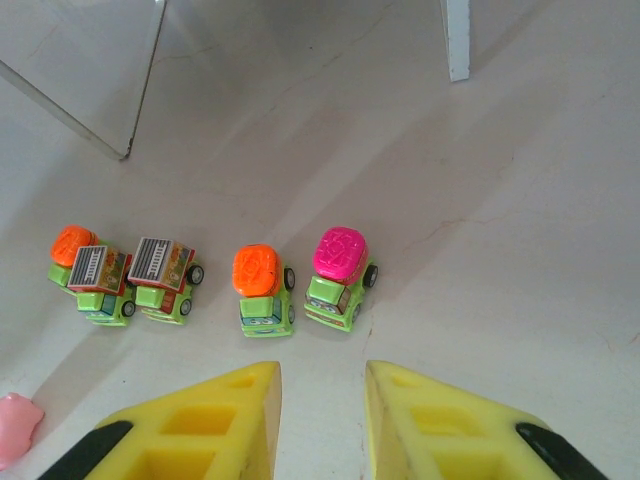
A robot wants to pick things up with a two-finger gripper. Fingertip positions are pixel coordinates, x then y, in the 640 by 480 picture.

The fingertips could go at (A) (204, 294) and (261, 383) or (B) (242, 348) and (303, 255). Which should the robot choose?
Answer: B

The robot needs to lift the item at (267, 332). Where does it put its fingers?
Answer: [[237, 298], [308, 294]]

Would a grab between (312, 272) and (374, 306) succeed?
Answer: Yes

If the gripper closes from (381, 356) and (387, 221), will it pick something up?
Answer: No

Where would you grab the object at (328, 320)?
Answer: [[307, 269], [386, 299]]

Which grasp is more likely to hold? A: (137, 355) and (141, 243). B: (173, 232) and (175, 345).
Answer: B

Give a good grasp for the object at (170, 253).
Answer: [[154, 345], [193, 229]]

